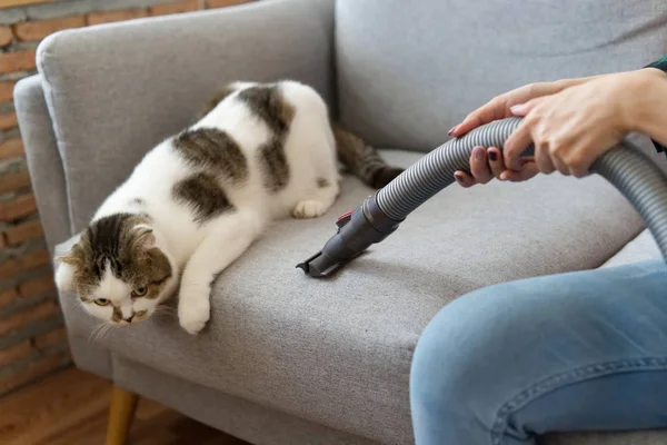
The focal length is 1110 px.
(1) Tell me the distance from the viewpoint to the vacuum cleaner nozzle at pixel (350, 238). No need to be exact.
Solution: 1.3 metres, roughly.
(2) width of the cat at pixel (212, 200)? No need to be exact.
Solution: Probably around 0.2 metres.
(3) Compared to 0.08 metres, is the vacuum cleaner nozzle at pixel (350, 238) wider?
Solution: no
(4) Depth estimate for the cat at pixel (212, 200), please. No need to be exact.
Solution: Estimated at 1.6 metres.
